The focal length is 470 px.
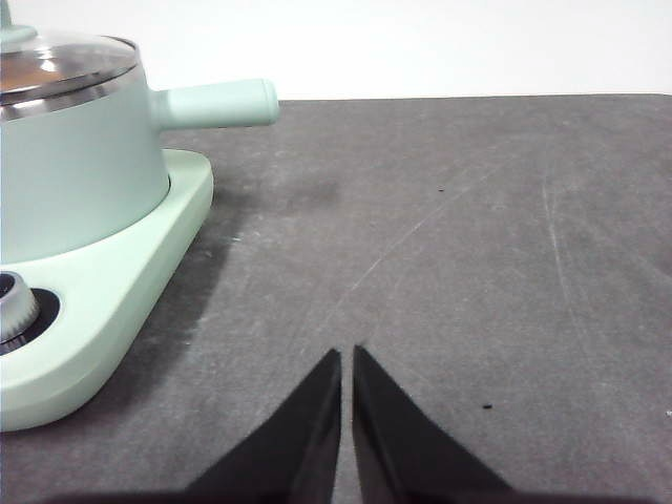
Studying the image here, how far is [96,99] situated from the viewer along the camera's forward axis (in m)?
0.257

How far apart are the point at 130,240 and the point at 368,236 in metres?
0.179

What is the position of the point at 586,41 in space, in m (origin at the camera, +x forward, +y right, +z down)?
(0.644, 0.327, -0.283)

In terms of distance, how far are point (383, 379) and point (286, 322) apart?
8.21 inches

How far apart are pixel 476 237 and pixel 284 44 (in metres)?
0.431

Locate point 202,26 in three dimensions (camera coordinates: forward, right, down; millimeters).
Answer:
(645, -193, -304)

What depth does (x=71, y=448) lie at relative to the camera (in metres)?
0.233

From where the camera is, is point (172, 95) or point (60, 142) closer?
point (60, 142)

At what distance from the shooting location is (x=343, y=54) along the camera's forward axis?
659mm

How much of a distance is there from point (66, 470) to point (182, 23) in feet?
1.950

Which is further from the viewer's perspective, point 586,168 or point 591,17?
point 591,17

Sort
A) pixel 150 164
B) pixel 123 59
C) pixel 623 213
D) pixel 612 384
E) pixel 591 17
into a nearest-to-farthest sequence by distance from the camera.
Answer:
pixel 612 384 < pixel 123 59 < pixel 150 164 < pixel 623 213 < pixel 591 17

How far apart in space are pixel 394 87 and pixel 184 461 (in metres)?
0.586

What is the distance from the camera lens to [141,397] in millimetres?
258

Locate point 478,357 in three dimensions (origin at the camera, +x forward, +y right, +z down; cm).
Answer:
(27.7, 7.8, 6.3)

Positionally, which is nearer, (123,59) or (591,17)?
(123,59)

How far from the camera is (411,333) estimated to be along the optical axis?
295mm

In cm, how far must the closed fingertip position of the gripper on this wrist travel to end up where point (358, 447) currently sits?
2.1

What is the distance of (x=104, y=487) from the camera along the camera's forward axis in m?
0.217

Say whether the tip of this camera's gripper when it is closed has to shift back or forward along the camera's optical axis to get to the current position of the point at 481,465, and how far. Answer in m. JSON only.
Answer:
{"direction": "back", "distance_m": 0.051}

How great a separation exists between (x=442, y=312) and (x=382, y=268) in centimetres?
6.1

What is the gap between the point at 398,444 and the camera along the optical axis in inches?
3.03

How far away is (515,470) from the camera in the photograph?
22.0cm

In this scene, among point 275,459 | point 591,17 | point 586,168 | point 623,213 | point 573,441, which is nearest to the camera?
point 275,459

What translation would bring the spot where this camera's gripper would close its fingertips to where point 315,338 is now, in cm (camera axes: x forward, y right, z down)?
(16.9, -1.9, 2.5)

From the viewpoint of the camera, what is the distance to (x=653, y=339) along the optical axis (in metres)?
0.286

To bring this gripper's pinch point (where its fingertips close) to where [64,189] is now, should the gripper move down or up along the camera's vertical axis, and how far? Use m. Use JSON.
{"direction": "up", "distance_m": 0.063}
